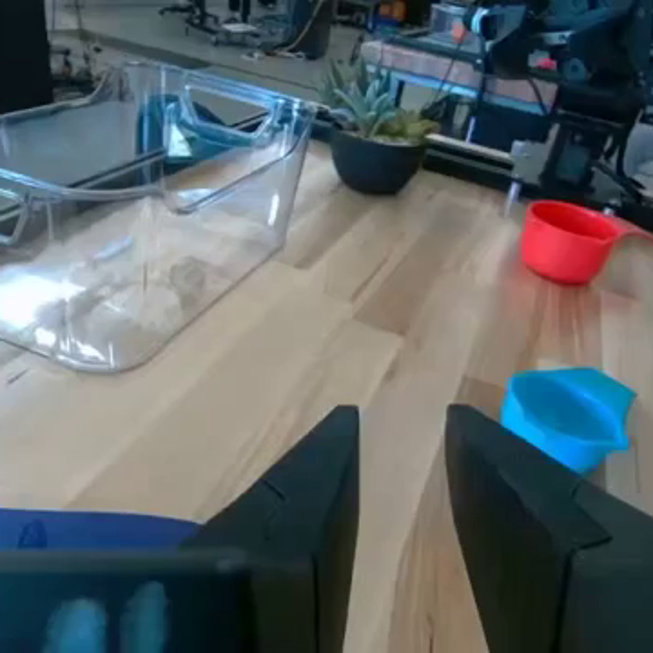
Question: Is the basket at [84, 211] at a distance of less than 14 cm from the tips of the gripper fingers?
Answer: No.

